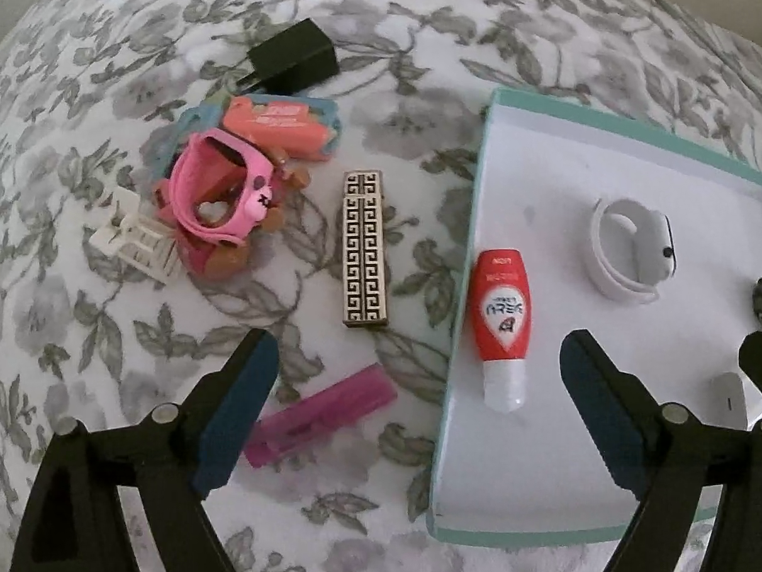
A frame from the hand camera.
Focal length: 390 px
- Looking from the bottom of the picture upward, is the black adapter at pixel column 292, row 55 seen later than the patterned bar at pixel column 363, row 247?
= yes
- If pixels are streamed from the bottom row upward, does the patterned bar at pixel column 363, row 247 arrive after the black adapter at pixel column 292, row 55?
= no
